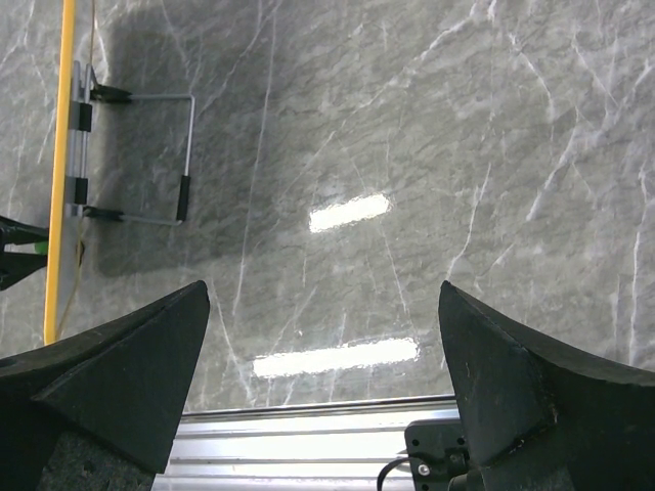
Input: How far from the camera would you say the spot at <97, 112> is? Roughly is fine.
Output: 21 in, roughly.
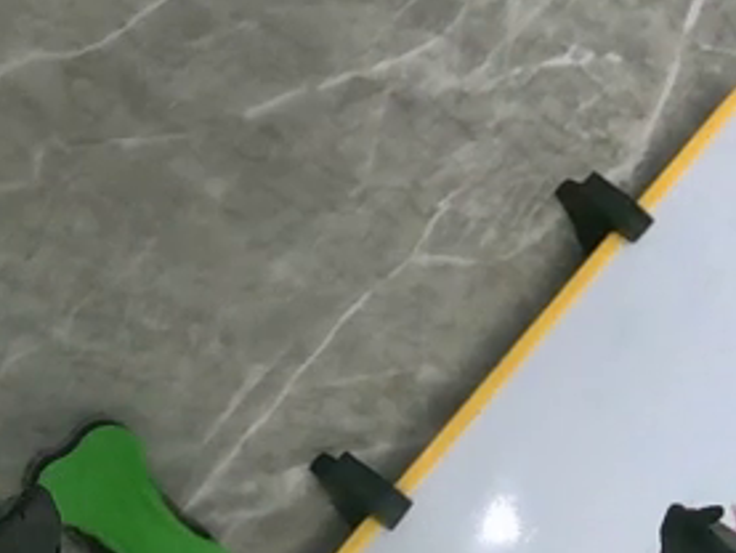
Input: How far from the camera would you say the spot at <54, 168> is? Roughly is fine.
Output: 13 in, roughly.
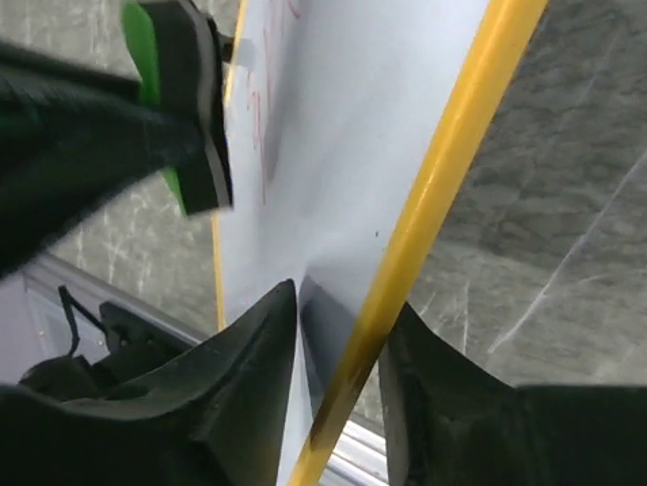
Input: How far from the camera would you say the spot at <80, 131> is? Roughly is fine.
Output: 6 in, roughly.
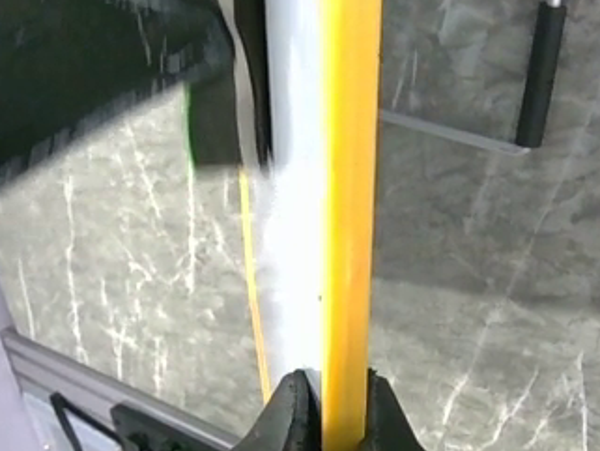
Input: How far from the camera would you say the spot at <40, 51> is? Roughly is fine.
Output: 6 in, roughly.
